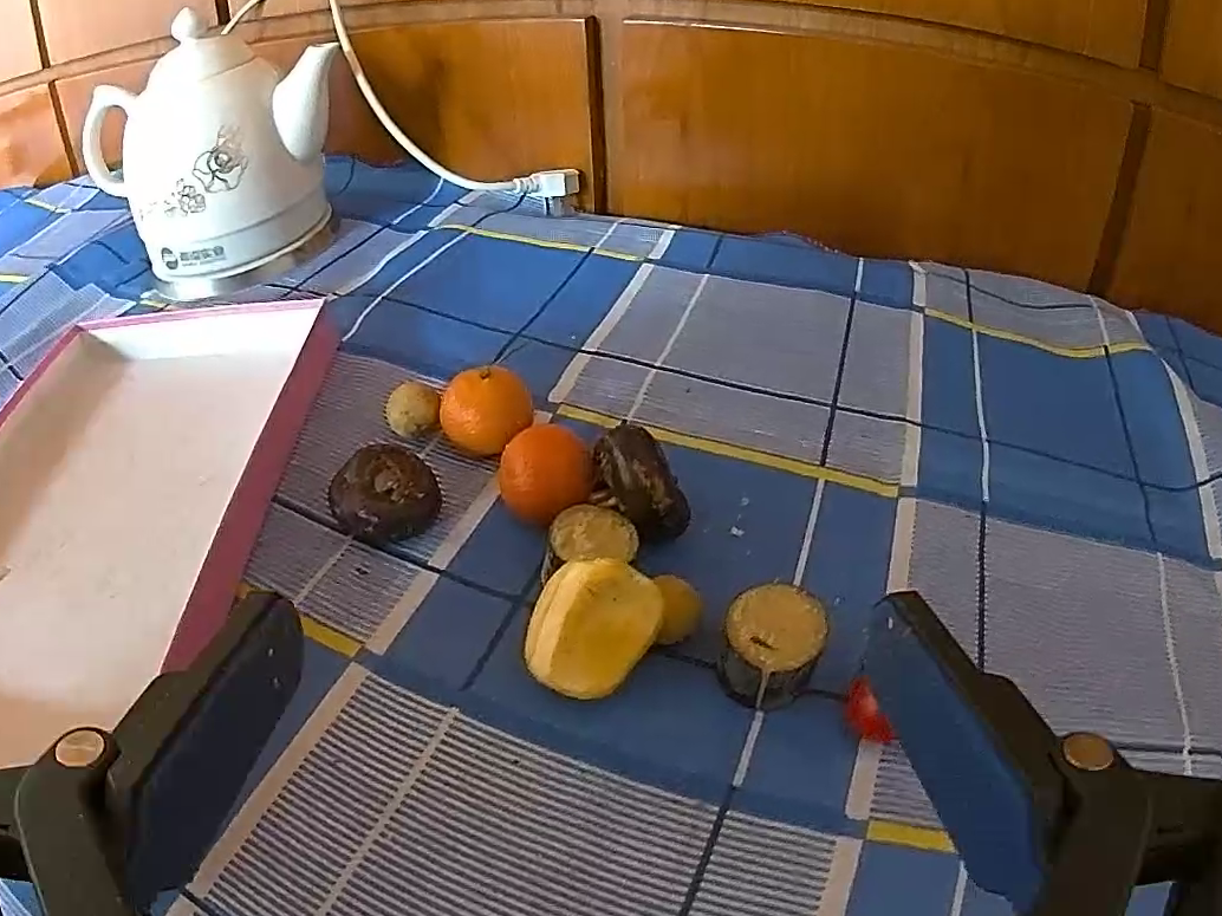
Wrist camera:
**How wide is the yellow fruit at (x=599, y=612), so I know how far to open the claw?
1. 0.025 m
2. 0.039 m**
2

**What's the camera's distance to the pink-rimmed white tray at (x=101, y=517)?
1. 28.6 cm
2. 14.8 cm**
1

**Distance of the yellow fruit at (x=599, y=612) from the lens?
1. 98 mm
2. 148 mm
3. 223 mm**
3

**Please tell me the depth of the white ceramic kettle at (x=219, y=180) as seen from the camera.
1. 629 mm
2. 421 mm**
2

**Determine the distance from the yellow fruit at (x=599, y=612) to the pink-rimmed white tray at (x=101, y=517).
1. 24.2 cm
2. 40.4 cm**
1

